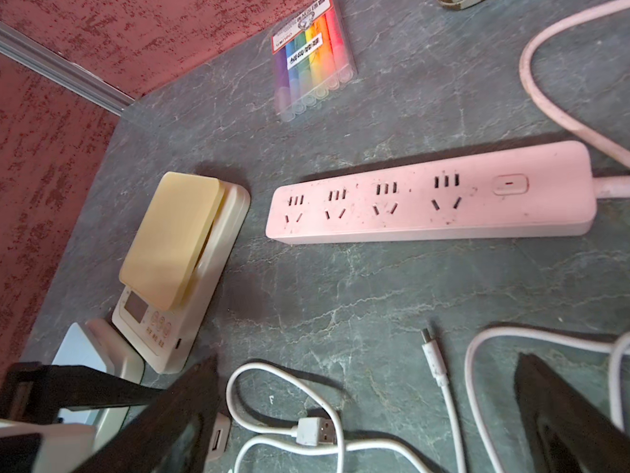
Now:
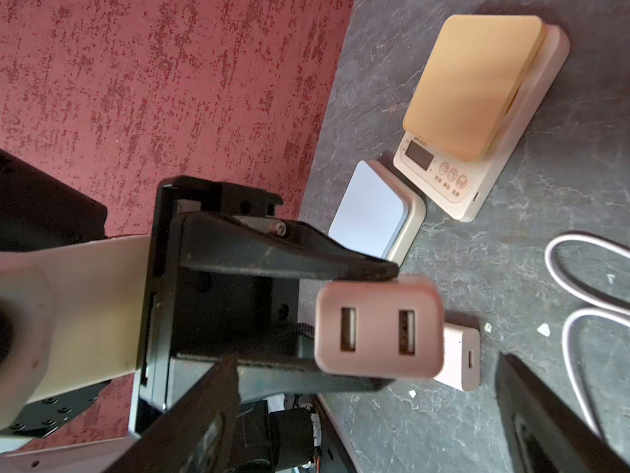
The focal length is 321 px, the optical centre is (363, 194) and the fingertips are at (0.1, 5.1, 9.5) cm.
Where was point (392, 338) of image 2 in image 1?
out of view
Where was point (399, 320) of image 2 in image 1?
out of view
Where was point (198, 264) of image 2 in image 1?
out of view
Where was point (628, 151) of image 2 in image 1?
[279, 282]
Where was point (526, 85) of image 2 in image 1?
[214, 234]
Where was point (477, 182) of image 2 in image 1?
[177, 329]
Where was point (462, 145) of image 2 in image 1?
[160, 300]
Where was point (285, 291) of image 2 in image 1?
out of view
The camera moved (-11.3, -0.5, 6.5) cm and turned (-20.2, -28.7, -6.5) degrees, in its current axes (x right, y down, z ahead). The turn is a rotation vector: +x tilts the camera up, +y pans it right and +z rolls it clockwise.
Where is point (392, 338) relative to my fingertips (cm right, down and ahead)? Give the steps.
In image 1: out of view, so can't triangulate
Depth by eye: about 9.5 cm
Right of the camera: about 0.9 cm
Down from the camera: about 4.0 cm
From the fingertips = (right, down, depth) - fingertips = (0.9, 4.0, 9.5) - (0.1, 5.1, 9.5) = (0.8, -1.1, 0.0) cm
Is that point where the fingertips would close? maybe
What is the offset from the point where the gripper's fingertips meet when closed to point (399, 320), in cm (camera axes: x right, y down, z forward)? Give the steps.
In image 1: out of view, so can't triangulate
Depth by eye: about 9.5 cm
Right of the camera: about 1.1 cm
Down from the camera: about 3.5 cm
From the fingertips = (right, down, depth) - fingertips = (1.1, 3.5, 9.5) - (0.1, 5.1, 9.5) = (1.0, -1.6, 0.0) cm
Is that point where the fingertips would close? maybe
